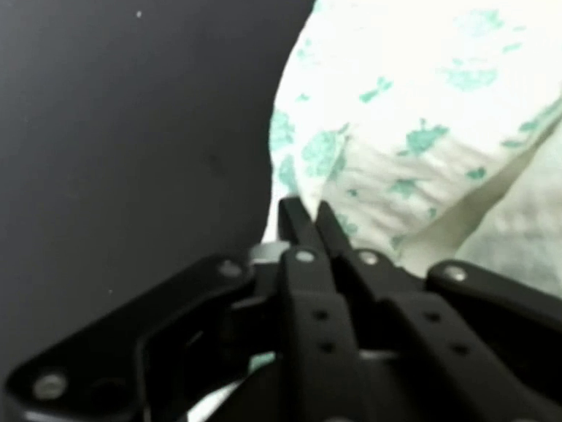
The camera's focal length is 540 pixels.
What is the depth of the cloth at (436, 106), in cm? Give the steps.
Actual span ~ 7.4 cm
Edge pixels: (294, 48), (534, 147)
Span in the image = sqrt((534 - 294)**2 + (147 - 48)**2) = 260 px
Distance = focal length * actual span / span in the image = 540 * 7.4 / 260 = 15.4 cm
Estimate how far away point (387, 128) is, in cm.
15.6
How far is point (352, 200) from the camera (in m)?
0.17
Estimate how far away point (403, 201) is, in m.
0.16
